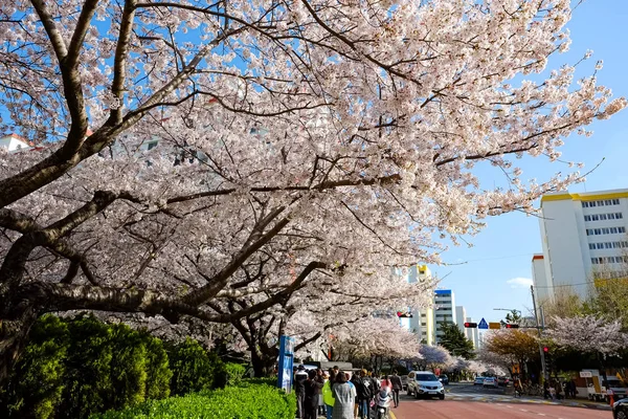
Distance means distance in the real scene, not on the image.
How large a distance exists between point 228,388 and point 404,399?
19.7 metres

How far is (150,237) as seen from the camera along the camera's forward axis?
376 inches

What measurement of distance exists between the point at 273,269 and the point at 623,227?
251ft

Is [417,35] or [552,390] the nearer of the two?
[417,35]

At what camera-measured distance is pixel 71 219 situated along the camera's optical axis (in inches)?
222

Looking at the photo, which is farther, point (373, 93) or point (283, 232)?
point (283, 232)

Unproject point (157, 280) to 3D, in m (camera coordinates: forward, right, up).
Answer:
(11.32, -4.11, -1.86)

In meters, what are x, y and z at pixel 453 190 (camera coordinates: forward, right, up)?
(5.25, 1.70, 0.24)

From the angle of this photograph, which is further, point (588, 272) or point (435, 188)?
point (588, 272)

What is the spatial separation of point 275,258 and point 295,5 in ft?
21.5

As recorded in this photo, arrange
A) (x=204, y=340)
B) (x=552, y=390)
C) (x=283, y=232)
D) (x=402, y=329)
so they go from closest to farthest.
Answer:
(x=283, y=232), (x=204, y=340), (x=552, y=390), (x=402, y=329)

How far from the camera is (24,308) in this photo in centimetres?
478

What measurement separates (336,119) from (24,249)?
13.7ft

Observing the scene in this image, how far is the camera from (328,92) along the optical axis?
17.0 feet

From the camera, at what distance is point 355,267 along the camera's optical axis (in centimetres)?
833

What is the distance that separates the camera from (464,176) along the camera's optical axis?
21.7 feet

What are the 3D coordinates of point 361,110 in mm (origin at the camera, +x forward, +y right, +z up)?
(5973, 660, 1371)

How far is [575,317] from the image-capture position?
3095cm

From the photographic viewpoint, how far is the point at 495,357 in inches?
2518

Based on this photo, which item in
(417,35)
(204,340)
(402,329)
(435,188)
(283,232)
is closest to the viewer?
(417,35)

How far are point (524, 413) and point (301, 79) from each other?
16.3 m

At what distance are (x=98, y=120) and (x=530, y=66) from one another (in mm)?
9828

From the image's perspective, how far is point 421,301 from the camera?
15320 millimetres
